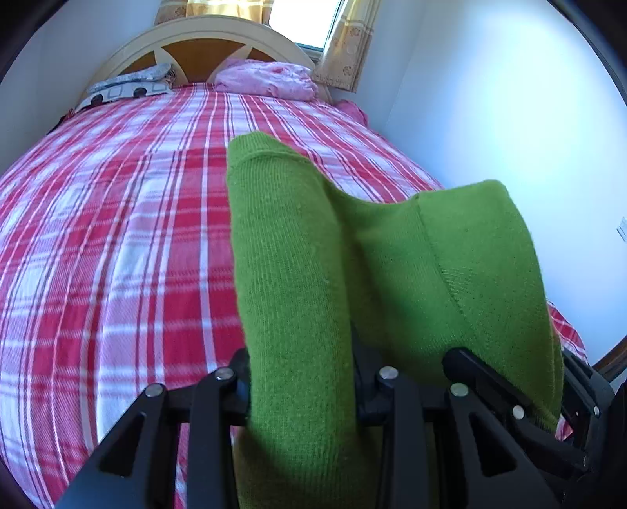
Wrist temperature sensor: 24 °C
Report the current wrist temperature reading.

24 °C

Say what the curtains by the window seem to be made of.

The curtains seem to be made of patterned fabric.

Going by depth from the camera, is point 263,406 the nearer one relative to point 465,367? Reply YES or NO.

YES.

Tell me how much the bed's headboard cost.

I can't tell what the headboard cost from a photo.

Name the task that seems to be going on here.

Handling or folding laundry on a bed.

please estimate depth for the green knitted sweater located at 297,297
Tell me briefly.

Maybe 0.088 metres.

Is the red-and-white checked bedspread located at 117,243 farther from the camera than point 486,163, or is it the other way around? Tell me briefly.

Point 486,163, I'd say.

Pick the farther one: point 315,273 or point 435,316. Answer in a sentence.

Point 435,316 lies farther out.

